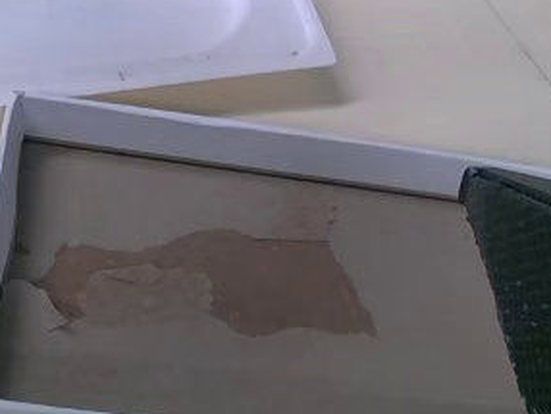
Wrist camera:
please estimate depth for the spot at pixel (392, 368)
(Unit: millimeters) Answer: 223 millimeters.
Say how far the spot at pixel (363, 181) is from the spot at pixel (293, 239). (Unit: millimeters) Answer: 33 millimeters.
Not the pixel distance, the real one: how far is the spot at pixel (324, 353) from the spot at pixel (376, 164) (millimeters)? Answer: 66 millimeters.
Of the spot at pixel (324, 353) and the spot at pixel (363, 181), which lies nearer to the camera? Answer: The spot at pixel (324, 353).
